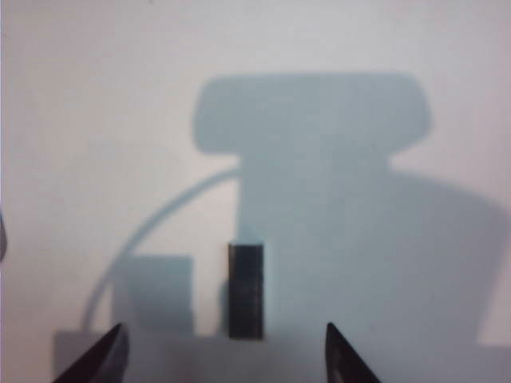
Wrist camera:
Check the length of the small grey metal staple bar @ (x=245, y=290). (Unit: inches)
roughly 1.4 in

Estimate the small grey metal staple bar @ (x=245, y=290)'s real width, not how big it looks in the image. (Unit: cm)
roughly 1.3 cm

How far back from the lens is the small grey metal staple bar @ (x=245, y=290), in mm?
roughly 131 mm

